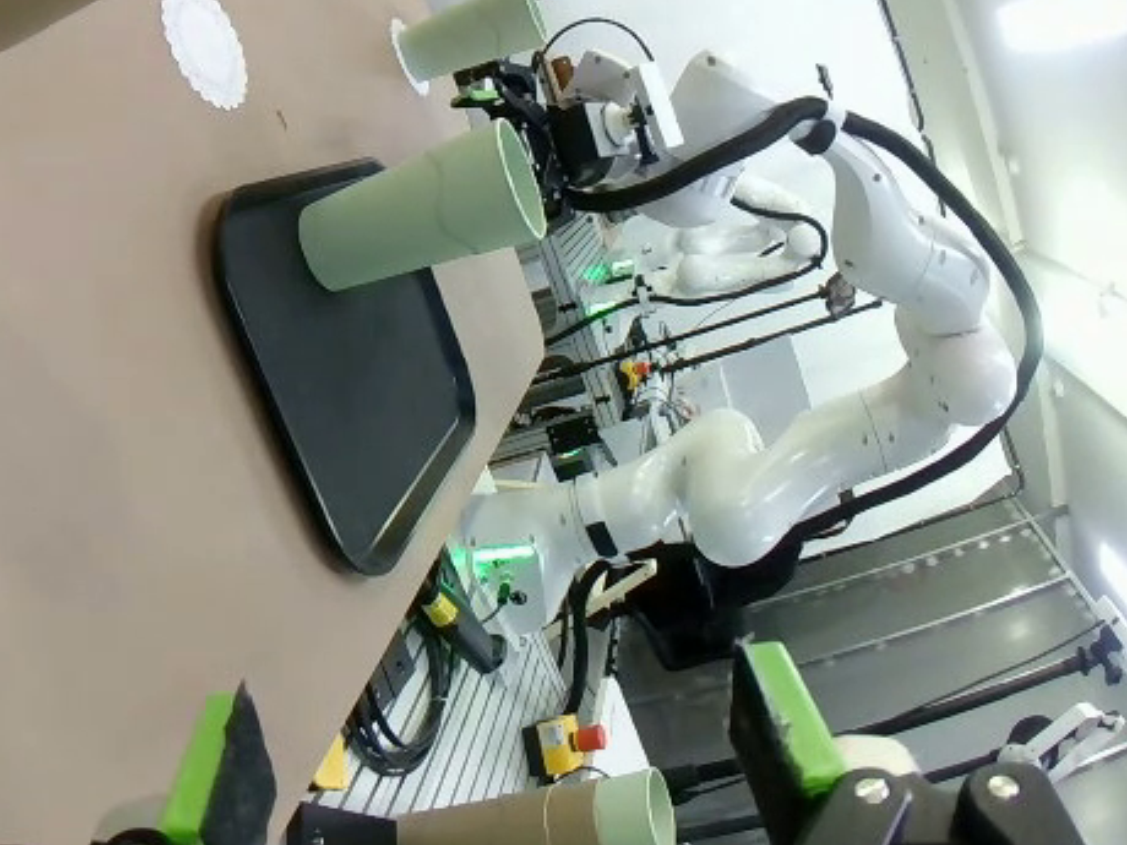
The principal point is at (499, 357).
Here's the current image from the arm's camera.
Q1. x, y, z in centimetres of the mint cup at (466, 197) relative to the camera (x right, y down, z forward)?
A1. -2.4, -9.9, 54.5

